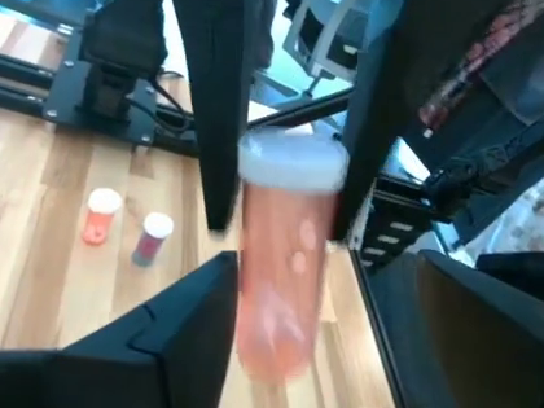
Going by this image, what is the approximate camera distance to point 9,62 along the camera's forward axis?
521 millimetres

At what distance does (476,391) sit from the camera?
7.8 cm

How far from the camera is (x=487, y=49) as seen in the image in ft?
7.831

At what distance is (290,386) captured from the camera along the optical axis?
43.6cm

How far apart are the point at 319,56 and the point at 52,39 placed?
4.770ft

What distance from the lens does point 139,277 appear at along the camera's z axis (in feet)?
1.434

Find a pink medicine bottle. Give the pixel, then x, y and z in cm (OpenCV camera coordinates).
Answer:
(283, 271), at (0.3, 1.6, 10.0)

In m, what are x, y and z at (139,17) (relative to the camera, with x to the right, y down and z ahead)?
(-0.136, -0.192, 0.432)

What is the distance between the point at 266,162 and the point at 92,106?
49.2 centimetres

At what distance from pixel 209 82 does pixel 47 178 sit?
438mm

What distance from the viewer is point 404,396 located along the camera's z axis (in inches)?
19.33

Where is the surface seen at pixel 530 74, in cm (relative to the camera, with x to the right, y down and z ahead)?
(136.6, -68.5, 213.3)

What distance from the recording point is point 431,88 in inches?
3.43

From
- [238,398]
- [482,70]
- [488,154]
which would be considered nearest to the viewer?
[238,398]

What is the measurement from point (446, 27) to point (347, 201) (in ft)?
0.136

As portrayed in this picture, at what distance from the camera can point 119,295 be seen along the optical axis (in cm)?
41.5

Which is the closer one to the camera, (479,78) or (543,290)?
(543,290)

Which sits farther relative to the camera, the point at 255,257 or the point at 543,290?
the point at 543,290
